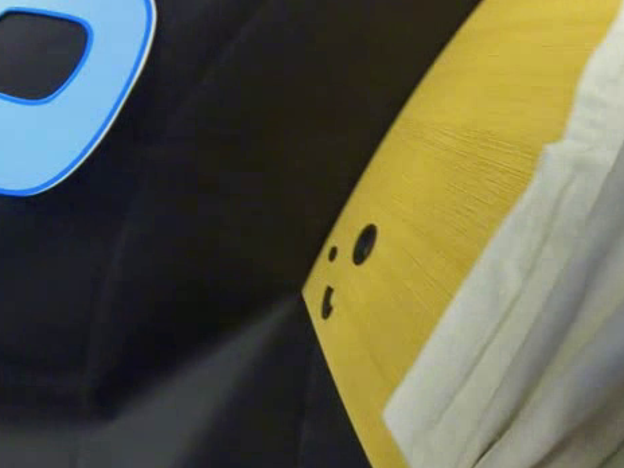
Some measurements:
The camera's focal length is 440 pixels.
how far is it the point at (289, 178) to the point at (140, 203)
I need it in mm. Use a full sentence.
The distance separating the point at (289, 178) and the point at (140, 203) is roughly 200 mm.
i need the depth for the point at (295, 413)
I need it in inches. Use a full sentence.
In camera coordinates, the point at (295, 413) has a depth of 23.4 in.
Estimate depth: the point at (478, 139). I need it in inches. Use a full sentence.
The camera is separated from the point at (478, 139) by 16.0 in.
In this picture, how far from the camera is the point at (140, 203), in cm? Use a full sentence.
Seen from the camera, the point at (140, 203) lies at a depth of 48.7 cm.
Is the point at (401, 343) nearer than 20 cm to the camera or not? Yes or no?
no
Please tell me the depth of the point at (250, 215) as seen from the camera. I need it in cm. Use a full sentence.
Measured from the camera, the point at (250, 215) is 57.5 cm away.
